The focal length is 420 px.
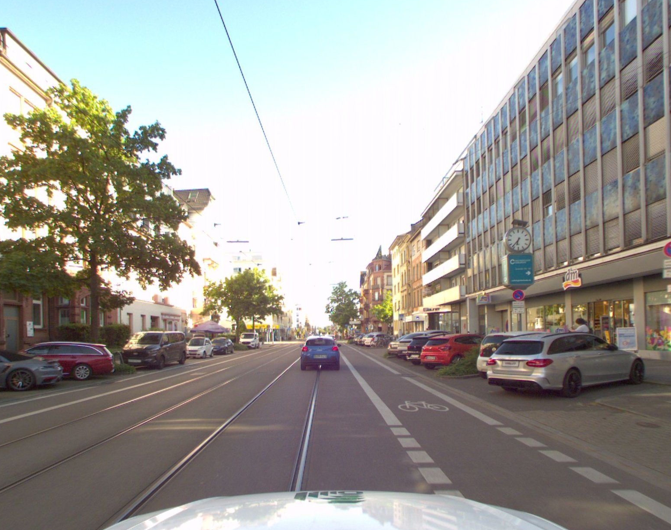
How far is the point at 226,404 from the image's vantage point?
885 centimetres

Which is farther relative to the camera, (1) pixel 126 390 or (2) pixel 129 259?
(2) pixel 129 259

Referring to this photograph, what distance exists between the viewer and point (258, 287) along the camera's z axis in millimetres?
45957

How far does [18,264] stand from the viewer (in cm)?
1435

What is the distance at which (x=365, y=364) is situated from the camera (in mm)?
20812

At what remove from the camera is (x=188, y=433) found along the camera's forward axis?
247 inches

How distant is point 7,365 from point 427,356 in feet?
48.1

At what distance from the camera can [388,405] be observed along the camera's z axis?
28.4ft

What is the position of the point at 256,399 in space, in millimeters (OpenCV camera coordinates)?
(-1898, 3172, 9637)

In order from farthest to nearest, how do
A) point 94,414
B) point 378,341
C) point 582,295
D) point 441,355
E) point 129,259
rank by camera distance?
point 378,341
point 582,295
point 129,259
point 441,355
point 94,414

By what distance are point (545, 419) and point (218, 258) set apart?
5617cm

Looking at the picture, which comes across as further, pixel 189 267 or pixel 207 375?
pixel 189 267

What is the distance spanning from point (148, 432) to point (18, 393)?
895 cm

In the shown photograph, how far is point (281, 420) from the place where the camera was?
714cm

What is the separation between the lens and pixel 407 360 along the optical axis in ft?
75.2

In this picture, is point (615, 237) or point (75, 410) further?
point (615, 237)

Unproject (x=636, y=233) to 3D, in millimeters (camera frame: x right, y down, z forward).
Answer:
(12220, -1171, 17995)

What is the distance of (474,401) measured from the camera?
921 centimetres

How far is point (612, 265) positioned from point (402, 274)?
5120cm

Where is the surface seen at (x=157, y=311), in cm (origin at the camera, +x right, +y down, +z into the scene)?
(-1849, 479, 4276)

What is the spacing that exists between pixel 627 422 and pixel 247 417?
645 cm

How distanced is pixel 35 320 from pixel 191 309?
28146 mm

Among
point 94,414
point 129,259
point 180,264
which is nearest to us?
point 94,414
